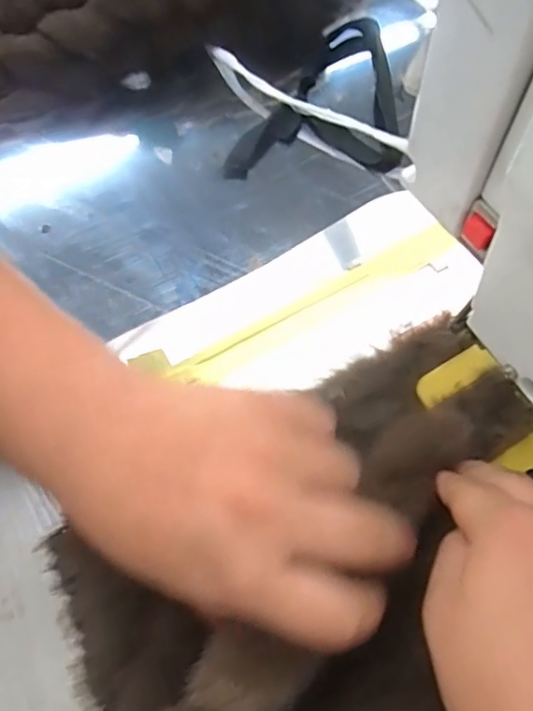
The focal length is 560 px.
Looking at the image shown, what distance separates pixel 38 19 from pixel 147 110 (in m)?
0.11

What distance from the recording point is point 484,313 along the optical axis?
259 mm

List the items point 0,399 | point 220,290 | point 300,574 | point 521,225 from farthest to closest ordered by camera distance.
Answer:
point 220,290 → point 0,399 → point 300,574 → point 521,225

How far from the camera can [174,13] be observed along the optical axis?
1.497 feet

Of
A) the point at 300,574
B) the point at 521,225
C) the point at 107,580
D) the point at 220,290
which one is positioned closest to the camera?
the point at 521,225

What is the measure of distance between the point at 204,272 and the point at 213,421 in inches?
6.99

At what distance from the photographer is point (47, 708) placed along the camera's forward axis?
1.026 ft

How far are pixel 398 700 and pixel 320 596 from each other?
0.08m

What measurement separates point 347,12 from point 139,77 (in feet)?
0.70

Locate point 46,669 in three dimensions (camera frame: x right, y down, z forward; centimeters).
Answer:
(-11.3, 16.0, 32.1)

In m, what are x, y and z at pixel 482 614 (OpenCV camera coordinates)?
(0.083, 0.098, 0.220)

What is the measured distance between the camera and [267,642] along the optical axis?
23.9 cm

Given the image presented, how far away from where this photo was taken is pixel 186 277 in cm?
39.2

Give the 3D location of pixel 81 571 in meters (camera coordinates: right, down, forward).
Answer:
(-0.093, 0.108, 0.308)

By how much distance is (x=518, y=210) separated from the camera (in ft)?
0.64

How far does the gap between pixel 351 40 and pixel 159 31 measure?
17.2 cm

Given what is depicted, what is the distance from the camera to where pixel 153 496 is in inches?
9.14

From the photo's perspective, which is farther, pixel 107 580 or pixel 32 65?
pixel 32 65

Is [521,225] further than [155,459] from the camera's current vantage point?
No

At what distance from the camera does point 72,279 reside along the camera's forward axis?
396mm

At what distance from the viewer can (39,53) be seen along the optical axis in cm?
44.1

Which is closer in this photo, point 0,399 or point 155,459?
point 155,459

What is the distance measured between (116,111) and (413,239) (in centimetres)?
29.6
